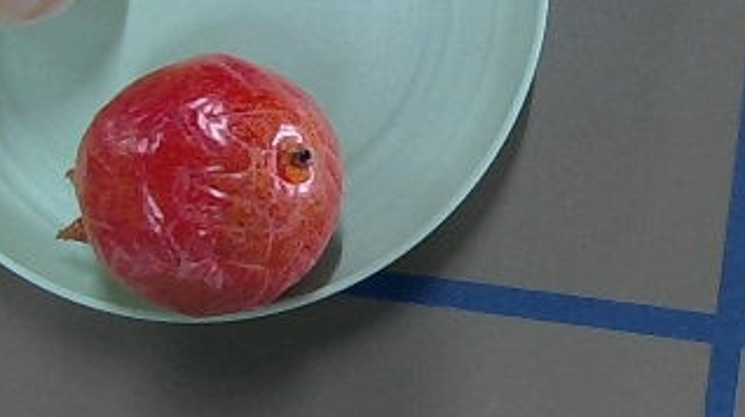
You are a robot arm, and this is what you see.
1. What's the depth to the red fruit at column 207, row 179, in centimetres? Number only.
30.6
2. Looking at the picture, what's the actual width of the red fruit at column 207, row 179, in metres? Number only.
0.077
